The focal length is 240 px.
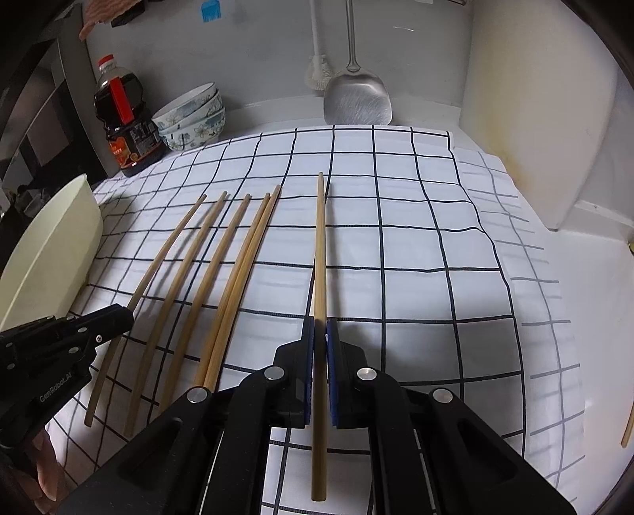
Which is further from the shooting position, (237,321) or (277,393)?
(237,321)

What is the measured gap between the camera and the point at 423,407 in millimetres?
64

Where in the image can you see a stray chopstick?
(628, 429)

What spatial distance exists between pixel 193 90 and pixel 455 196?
43.5 centimetres

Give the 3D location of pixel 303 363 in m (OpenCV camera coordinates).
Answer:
(-0.005, 0.033, 0.083)

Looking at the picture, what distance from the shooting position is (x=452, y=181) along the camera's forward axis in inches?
8.64

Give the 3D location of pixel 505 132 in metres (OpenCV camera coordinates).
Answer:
(0.244, -0.180, 0.208)

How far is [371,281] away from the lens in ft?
0.518

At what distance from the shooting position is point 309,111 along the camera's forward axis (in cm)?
35.1

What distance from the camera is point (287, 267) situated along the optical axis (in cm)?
17.2

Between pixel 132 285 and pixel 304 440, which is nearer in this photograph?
pixel 304 440

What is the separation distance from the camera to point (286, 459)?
9.7cm

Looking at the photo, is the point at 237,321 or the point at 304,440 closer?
the point at 304,440

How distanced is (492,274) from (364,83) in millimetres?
279

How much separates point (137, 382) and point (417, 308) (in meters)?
0.198

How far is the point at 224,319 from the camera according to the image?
0.480 feet

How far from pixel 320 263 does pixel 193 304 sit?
0.095 m

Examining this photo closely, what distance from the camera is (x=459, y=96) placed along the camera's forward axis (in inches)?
11.46
